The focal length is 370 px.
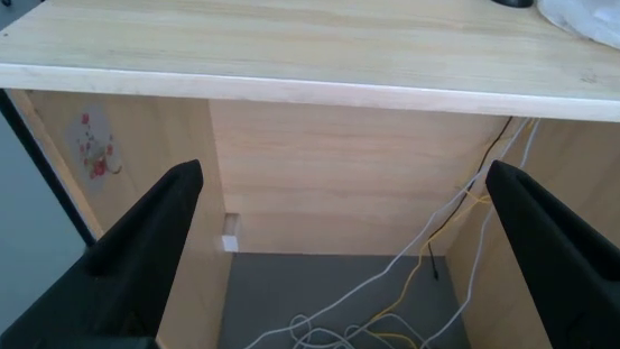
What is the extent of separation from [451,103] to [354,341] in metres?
0.941

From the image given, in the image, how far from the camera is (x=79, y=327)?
0.225ft

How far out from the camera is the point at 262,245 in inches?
46.62

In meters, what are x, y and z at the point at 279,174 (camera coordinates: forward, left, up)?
(0.968, 0.078, -0.003)

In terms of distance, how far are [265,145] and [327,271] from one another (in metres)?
0.491

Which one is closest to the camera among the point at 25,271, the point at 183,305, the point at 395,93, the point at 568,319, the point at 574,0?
the point at 568,319

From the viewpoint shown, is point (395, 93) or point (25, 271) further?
point (25, 271)

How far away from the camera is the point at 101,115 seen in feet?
1.266

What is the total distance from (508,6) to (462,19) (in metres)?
0.088

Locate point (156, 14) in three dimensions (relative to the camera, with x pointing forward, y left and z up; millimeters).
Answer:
(306, 124, 129)

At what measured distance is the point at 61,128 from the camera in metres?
0.326

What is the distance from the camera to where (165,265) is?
100mm

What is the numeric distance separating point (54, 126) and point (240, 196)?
718 millimetres

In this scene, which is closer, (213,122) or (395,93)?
(395,93)

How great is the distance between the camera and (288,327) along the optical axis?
3.451 feet

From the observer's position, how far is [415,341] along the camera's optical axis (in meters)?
1.049

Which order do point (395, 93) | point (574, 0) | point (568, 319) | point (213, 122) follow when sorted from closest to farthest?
point (568, 319) → point (395, 93) → point (574, 0) → point (213, 122)

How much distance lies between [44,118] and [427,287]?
1106 millimetres

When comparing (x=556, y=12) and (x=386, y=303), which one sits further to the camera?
(x=386, y=303)

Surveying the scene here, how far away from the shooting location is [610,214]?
2.023ft

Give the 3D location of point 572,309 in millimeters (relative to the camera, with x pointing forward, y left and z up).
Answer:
(85, -63, -32)

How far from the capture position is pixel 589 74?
0.960ft

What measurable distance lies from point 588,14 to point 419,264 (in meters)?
0.985
